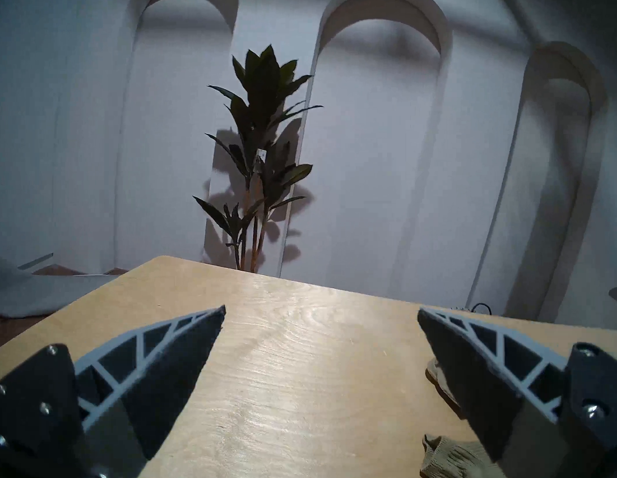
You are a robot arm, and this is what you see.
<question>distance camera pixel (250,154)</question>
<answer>Maybe 1.47m.</answer>
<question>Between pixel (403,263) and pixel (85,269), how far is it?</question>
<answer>Somewhere around 2.26m.</answer>
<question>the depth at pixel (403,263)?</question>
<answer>Its depth is about 1.81m.</answer>
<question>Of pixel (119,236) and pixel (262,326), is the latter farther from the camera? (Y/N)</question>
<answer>N.</answer>
